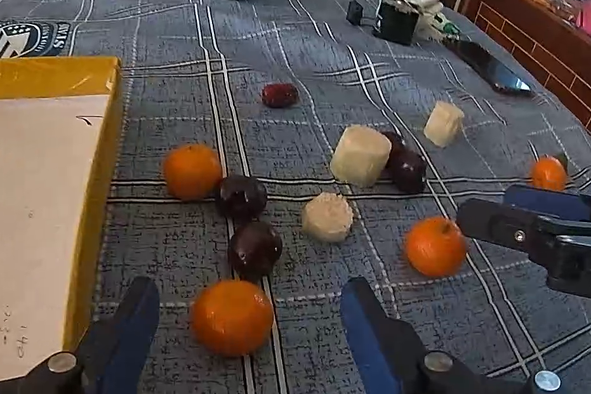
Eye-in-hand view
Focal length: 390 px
Which is closer to the camera if you compare the black phone at (490,69) and the round orange at (232,312)? Tell me briefly.
=> The round orange, it seems.
Using depth, how far is the round orange at (232,312) from the black phone at (490,69), in inches? Round it. Tell me briefly.
=> Somewhere around 20 inches.
Confirm or deny: the round orange at (232,312) is wider than 2 inches. Yes or no?
=> No.
